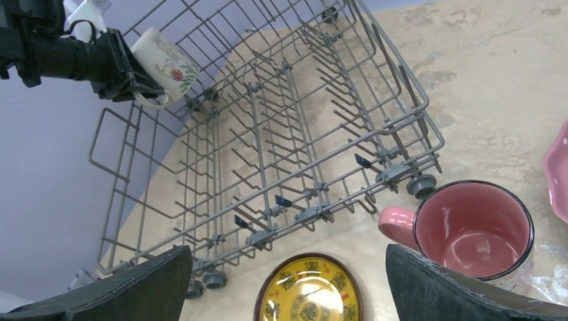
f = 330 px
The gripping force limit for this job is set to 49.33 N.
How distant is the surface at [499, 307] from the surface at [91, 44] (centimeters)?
I'd say 59 cm.
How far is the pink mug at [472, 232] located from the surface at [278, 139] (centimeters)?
approx 37 cm
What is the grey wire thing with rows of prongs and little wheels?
A dishwasher rack
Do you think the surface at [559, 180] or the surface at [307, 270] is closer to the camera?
It looks like the surface at [559, 180] is nearer.
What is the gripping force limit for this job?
The gripping force limit is 49.33 N.
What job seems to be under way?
A robot gripper seems to be loading or unloading cups at a dish rack.
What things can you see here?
There is a grey wire dish rack, a pink mug, a white cup with a floral design, a round yellow dish with a dark rim, part of another pink item, and a black robot gripper.
